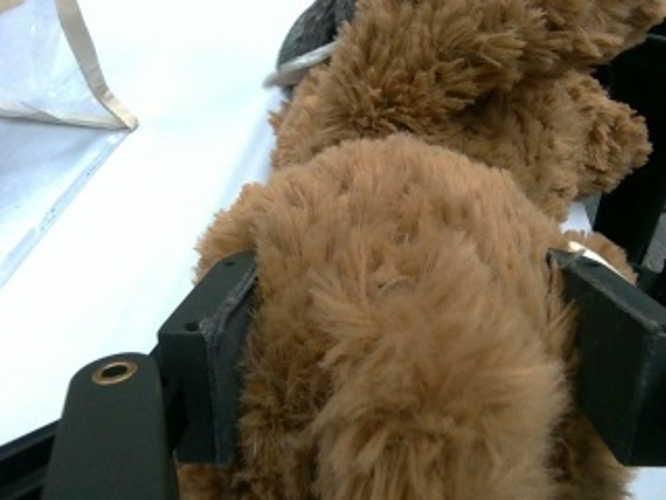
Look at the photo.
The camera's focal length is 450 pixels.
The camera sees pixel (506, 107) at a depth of 17.6 cm.
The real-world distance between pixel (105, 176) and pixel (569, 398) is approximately 28.6 cm.
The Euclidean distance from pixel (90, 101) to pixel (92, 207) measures 8.8 cm.
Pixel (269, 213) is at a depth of 10.0 cm.
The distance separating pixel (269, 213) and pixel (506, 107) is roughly 12.3 cm.
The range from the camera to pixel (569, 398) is 8.1 cm.
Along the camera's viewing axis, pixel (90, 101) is 31.0 cm out.
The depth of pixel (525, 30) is 14.8 cm.
